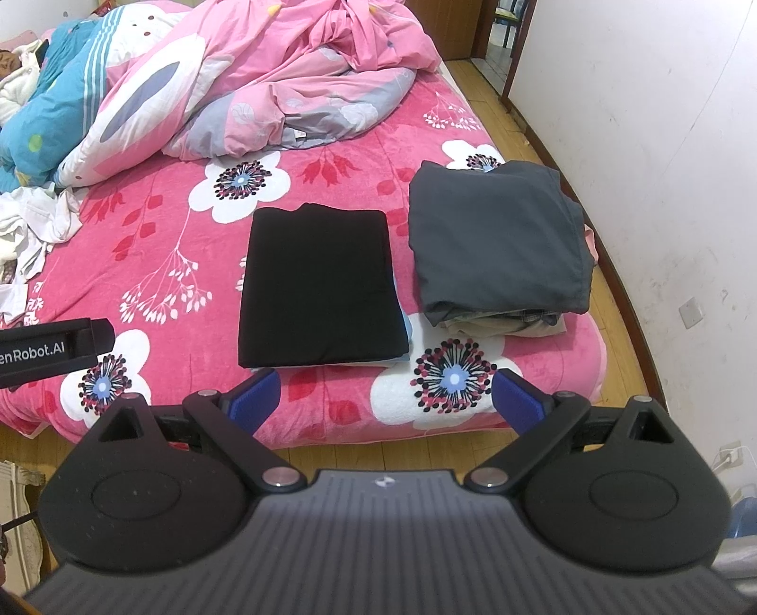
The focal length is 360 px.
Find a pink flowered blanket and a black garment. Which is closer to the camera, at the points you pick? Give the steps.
Pink flowered blanket: at (156, 257), depth ≈ 61.6 cm
Black garment: at (319, 295), depth ≈ 50.7 cm
Depths: 50.7 < 61.6
Closer to the camera: black garment
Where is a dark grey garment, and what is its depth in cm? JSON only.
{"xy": [497, 240], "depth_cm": 45.9}
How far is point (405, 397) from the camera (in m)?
0.507
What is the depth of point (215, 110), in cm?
68.7
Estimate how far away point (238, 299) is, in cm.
57.1
